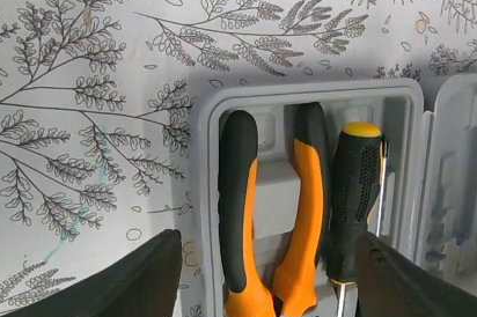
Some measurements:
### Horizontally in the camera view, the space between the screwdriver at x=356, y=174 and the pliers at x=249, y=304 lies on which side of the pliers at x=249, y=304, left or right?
right

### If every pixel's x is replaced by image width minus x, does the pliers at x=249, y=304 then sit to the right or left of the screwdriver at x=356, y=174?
right

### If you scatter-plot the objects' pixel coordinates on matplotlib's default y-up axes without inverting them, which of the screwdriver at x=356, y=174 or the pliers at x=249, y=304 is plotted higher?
the pliers

